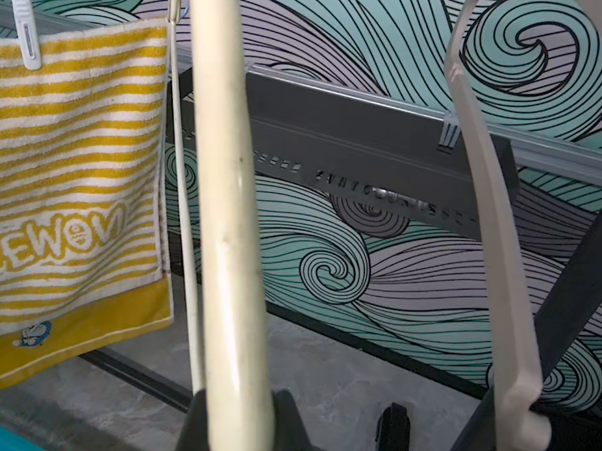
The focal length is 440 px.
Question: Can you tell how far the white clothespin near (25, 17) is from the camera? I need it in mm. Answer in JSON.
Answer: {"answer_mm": 300}

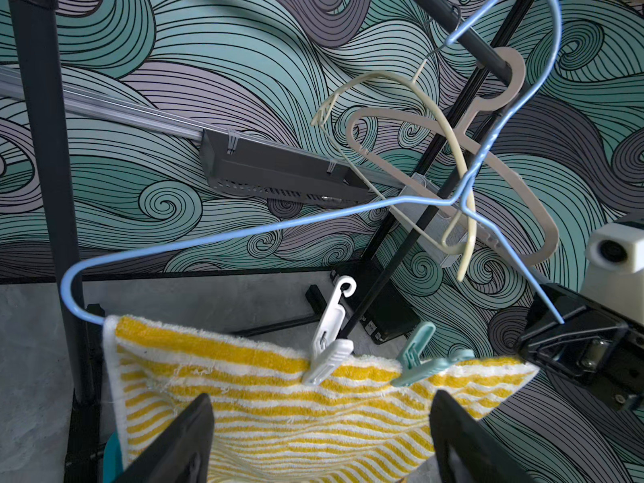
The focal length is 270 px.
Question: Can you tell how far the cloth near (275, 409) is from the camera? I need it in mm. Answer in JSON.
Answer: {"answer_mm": 177}

